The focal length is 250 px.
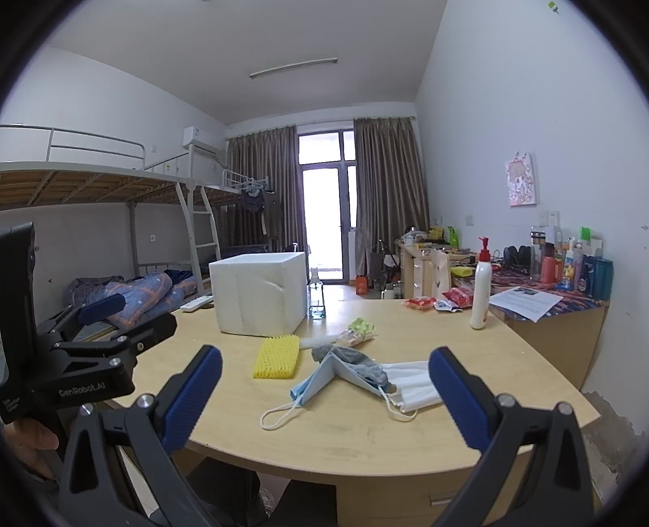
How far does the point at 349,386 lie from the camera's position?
32.5 centimetres

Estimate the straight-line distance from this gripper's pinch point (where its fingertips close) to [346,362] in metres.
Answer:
0.26

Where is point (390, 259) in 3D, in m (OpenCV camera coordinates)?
(0.849, -0.214, 3.168)

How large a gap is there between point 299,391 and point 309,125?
4.33 meters

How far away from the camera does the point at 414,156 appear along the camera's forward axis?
3385mm

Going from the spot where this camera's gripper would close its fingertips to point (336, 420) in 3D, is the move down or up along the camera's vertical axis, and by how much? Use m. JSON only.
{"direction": "down", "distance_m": 0.134}

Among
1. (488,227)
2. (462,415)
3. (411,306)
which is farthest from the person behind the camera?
(488,227)

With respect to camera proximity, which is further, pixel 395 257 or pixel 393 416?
pixel 395 257

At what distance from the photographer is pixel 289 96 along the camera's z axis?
3105mm

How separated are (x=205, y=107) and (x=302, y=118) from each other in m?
1.67

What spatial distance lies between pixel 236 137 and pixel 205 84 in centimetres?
147.7

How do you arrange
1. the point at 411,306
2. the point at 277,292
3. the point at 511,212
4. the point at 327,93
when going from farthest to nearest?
the point at 327,93 > the point at 511,212 > the point at 411,306 > the point at 277,292

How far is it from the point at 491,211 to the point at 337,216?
8.963ft

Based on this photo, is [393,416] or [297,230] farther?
[297,230]

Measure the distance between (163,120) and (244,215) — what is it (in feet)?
7.14

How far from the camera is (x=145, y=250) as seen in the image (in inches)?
93.92

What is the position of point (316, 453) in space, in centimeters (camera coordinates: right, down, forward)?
(-0.8, 18.1, 20.7)

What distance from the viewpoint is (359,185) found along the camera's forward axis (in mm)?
3621

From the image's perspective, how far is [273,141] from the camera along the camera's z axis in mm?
3716

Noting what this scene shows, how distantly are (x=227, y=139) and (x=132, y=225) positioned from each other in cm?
265.7

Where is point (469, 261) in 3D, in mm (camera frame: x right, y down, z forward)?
(817, -84, 1244)

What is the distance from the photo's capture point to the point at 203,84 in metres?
2.32

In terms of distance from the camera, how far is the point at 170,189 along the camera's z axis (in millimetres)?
1957

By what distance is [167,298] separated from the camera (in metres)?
1.60

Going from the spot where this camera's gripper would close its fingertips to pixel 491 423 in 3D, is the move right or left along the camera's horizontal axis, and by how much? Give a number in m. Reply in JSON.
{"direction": "right", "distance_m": 0.052}

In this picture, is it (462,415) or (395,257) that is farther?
(395,257)

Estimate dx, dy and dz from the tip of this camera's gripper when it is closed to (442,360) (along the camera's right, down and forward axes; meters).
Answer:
(0.049, 0.000, -0.035)
